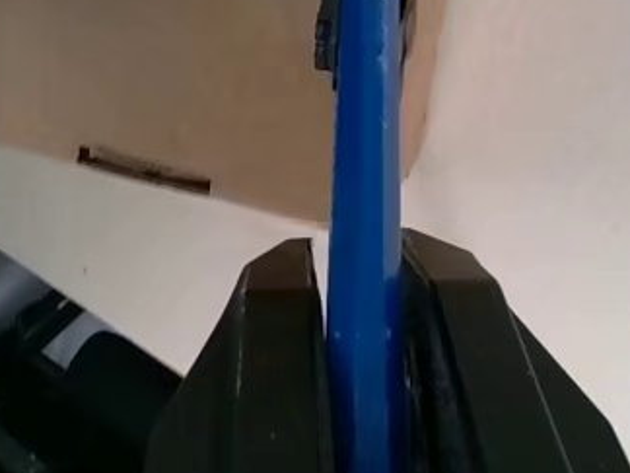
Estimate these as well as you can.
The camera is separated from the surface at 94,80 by 6.0 in.
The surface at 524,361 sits 2.7 in from the camera.
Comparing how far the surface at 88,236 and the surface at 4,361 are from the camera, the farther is the surface at 4,361.
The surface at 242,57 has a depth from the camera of 5.5 in.
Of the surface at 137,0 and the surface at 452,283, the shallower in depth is the surface at 452,283.
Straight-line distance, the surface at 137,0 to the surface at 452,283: 3.8 in.
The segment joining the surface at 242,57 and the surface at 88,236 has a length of 5.0 in.
